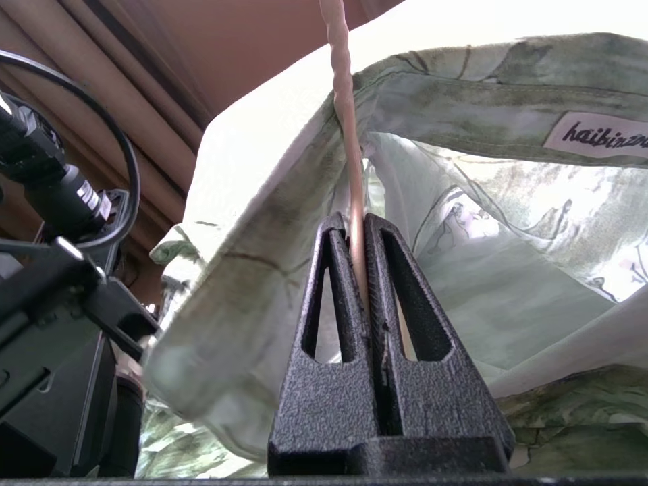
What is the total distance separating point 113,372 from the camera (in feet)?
1.752

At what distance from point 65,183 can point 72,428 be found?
37.1 centimetres

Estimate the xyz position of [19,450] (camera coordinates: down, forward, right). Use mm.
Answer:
(177, 367, -260)

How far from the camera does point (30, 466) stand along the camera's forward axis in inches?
14.91

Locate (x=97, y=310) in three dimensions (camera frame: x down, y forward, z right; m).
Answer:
(0.027, 0.177, -0.092)

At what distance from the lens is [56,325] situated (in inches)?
6.67

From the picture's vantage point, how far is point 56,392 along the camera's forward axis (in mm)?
421

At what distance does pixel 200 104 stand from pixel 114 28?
330 millimetres

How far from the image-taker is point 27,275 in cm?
16.7

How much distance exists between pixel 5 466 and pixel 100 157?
1314 millimetres

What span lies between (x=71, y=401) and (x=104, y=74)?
46.88 inches

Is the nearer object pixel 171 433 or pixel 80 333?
pixel 80 333

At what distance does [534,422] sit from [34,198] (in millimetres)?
678

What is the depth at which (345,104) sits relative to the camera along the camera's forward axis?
0.403ft

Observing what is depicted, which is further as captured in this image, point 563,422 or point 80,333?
point 563,422

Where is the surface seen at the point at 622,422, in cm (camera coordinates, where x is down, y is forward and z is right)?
(9.3, 22.3, 15.5)

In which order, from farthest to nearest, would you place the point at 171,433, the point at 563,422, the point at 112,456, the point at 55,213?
the point at 55,213
the point at 112,456
the point at 171,433
the point at 563,422

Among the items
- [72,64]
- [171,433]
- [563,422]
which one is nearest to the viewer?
[563,422]

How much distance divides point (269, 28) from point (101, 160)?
0.729 m

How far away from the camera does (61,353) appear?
0.175 meters

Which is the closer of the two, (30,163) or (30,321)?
(30,321)

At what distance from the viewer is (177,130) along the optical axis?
151.8 cm

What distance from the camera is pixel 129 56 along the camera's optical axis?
1.338 meters
